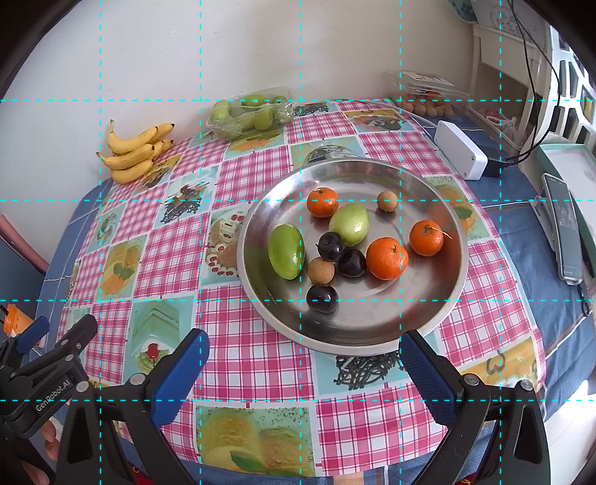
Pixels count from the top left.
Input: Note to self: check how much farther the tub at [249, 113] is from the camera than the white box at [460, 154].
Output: about 11.3 cm
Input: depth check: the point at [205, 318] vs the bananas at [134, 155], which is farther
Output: the bananas at [134, 155]
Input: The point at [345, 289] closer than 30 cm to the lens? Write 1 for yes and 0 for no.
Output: 1
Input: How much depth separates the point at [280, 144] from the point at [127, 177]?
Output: about 6.5 cm
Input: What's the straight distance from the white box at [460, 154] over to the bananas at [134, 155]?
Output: about 67.3 cm
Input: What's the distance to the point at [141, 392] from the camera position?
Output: about 5.4 cm
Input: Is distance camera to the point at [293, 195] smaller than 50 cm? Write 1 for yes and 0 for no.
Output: 1
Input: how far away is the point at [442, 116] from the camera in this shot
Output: about 36.7 cm
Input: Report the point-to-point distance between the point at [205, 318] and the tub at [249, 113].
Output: about 38.0 cm
